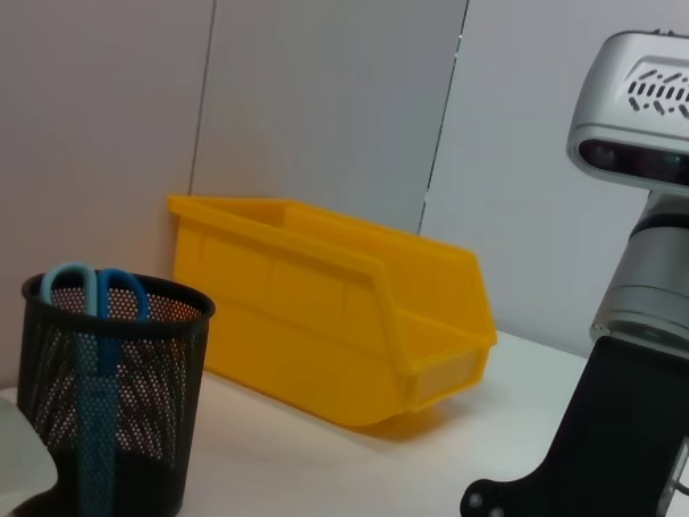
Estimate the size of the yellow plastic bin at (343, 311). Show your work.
Actual span ≈ 23.7 cm
Opposite edges: (172, 272), (485, 361)
Span in the image = √((485 - 172)² + (361 - 272)²) = 325 px
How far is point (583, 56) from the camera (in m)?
0.862
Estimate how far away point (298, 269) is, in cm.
52.7
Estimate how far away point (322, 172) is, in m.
0.740
